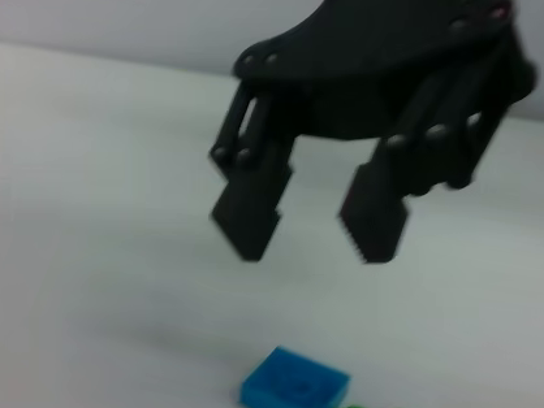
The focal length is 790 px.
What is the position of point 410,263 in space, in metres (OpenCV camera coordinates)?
(0.073, 0.032, 0.428)

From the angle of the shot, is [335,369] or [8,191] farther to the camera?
[8,191]

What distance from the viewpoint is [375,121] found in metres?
0.243

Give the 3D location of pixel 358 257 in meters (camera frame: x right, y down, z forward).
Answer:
(0.046, 0.029, 0.425)

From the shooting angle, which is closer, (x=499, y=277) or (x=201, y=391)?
(x=201, y=391)

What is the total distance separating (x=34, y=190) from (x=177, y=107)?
0.203 metres

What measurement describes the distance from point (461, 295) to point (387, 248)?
0.196 metres

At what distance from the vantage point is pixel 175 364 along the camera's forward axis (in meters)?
0.316

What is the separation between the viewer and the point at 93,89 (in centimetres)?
65.5

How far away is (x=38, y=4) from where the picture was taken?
743 millimetres

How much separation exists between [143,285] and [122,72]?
0.384m

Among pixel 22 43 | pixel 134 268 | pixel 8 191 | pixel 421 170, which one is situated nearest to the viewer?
pixel 421 170

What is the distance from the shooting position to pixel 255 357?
32.7cm

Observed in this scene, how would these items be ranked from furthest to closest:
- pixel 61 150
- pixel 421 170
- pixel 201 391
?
1. pixel 61 150
2. pixel 201 391
3. pixel 421 170

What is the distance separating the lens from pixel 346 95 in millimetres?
239

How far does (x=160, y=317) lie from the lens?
346mm

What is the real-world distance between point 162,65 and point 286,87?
526mm

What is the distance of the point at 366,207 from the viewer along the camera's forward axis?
210 millimetres

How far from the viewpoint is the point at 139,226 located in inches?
16.82

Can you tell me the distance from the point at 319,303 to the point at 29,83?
38.0cm

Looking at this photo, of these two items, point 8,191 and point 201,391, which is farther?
point 8,191

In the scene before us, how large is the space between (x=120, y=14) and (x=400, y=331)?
486 mm

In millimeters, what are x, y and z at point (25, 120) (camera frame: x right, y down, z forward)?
(-178, -61, 564)
